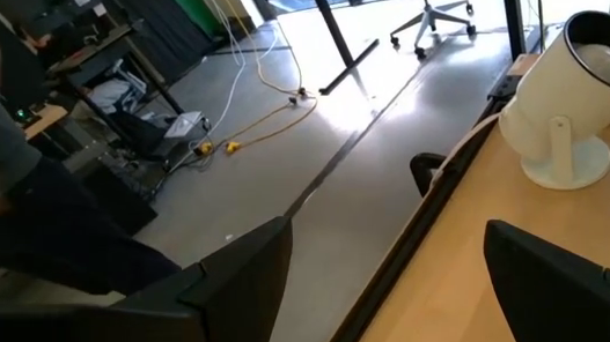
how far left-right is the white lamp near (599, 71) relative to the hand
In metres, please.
right: 0.236 m
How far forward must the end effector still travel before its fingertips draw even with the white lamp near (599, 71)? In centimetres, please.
28.7 cm
